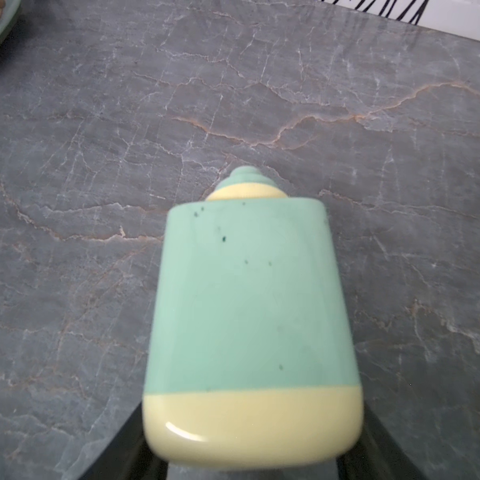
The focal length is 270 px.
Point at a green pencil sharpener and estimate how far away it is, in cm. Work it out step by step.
Location: (250, 299)
Edge pixels: (153, 321), (347, 314)
Size in the image = sqrt((347 - 153)^2 + (321 - 314)^2) = 194 px
True size ≈ 5.0 cm
Distance from the camera = focal length * true size / size in the image = 270 * 5.0 / 194 = 7.0 cm
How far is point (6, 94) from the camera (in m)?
0.225
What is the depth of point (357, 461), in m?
0.061
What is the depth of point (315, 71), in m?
0.216
